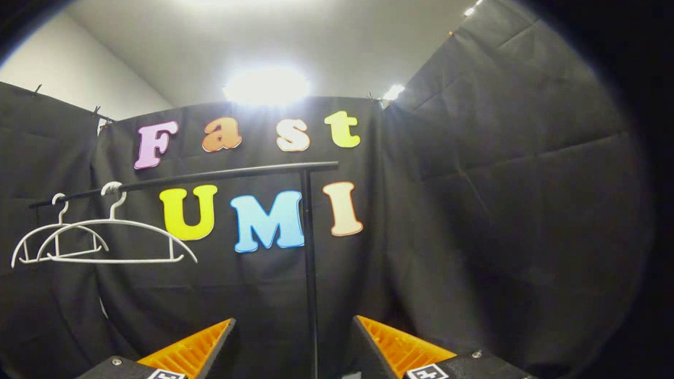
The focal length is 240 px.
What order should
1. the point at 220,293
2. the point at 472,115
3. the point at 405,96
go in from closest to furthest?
1. the point at 472,115
2. the point at 220,293
3. the point at 405,96

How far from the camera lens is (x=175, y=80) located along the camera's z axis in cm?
211.5

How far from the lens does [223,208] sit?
3.365 ft

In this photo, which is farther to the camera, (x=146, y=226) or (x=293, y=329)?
(x=293, y=329)

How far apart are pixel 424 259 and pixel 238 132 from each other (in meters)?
1.186

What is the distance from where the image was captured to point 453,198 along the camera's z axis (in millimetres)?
773

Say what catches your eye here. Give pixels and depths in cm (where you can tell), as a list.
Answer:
- hangers (114,242)
- rail (205,175): 36.5 cm

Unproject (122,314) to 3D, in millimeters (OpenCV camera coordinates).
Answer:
(-1057, 703, 611)

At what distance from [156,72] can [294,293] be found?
9.858 feet

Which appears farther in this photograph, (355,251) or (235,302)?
(355,251)

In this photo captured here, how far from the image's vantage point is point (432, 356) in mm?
83

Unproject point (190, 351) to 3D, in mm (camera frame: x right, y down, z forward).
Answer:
(-75, 99, 76)

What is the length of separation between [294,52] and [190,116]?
5.647ft

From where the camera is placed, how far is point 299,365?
32.73 inches

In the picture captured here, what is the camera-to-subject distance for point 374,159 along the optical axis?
1.303m

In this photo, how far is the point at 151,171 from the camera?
38.64 inches

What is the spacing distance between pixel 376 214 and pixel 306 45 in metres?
2.207

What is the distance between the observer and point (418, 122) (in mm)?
986
